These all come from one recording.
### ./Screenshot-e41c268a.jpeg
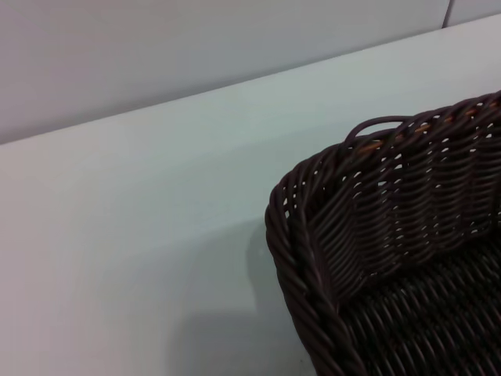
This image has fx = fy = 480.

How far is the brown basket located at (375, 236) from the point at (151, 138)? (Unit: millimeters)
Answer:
221 millimetres
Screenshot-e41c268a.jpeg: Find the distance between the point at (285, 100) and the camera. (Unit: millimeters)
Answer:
454 millimetres
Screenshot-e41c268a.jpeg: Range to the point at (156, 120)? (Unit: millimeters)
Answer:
451 millimetres
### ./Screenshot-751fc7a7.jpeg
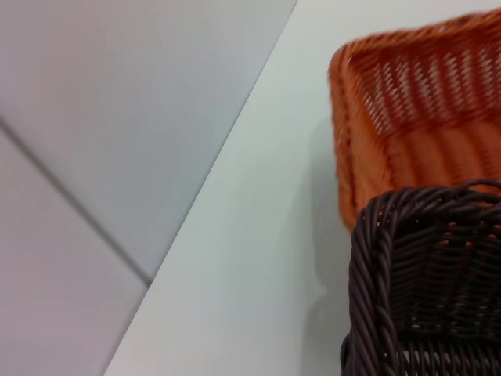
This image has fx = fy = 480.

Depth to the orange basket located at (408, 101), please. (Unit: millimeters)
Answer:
483 millimetres
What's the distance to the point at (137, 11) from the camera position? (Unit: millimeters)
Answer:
404 millimetres
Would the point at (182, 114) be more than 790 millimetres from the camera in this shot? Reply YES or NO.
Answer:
NO
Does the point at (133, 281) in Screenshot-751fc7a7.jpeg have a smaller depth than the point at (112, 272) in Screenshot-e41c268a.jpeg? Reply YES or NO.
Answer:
NO
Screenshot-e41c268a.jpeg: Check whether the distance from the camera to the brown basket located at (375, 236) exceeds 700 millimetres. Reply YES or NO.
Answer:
NO
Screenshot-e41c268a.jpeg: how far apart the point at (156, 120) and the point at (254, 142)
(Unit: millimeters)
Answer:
98 millimetres
